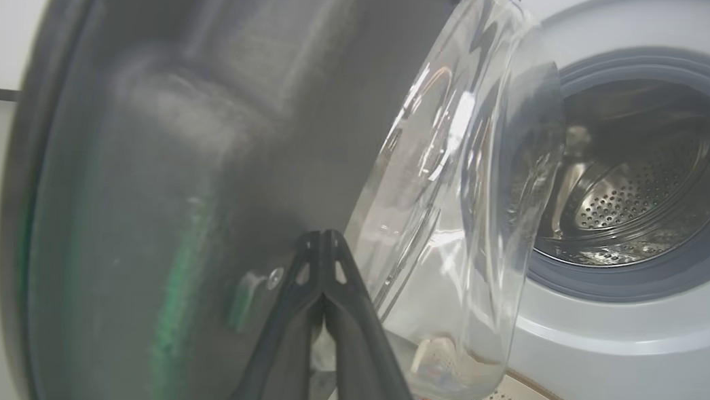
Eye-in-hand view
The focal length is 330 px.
Is the camera more than 40 centimeters away from the spot at <574, 380>? (Y/N)
Y

So how far away from us is the spot at <649, 314> in this picture? A rough figure will do. Tell me briefly.
Around 48 centimeters.

How far off is the spot at <663, 387> from whoever took this picture? A rough figure will do. Tell me briefly.
Looks like 49 centimeters.

the spot at <590, 341> further than 40 centimeters from cam
(Y/N)
Y

